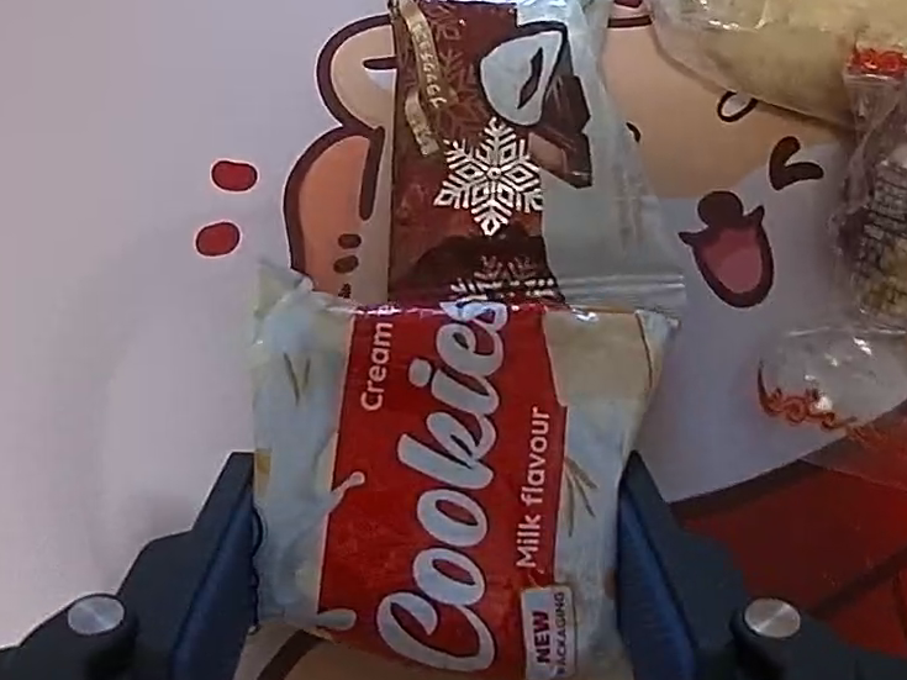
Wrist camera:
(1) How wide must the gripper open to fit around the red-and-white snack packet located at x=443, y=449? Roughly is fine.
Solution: 52 millimetres
